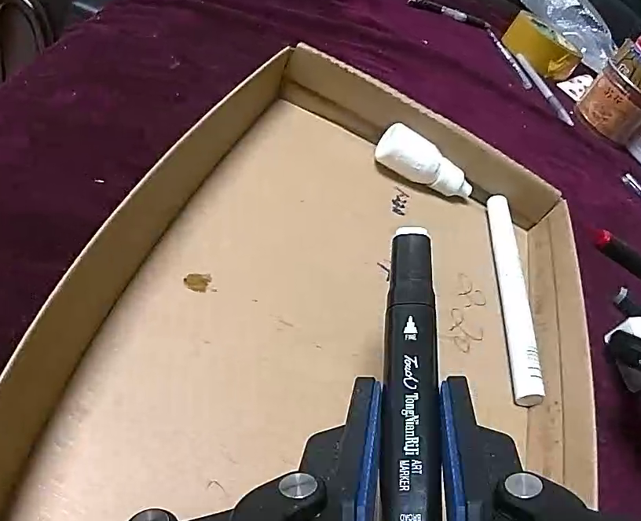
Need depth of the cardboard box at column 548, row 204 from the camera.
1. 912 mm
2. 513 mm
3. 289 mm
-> 3
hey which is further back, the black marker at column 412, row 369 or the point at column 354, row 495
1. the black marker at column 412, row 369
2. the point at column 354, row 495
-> 1
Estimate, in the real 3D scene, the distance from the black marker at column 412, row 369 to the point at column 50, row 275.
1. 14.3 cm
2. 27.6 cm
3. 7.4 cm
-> 1
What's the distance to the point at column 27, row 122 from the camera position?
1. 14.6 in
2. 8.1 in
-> 2
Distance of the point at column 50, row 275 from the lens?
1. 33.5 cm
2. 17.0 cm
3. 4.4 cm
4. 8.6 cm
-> 2
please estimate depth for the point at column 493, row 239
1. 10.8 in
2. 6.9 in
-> 1
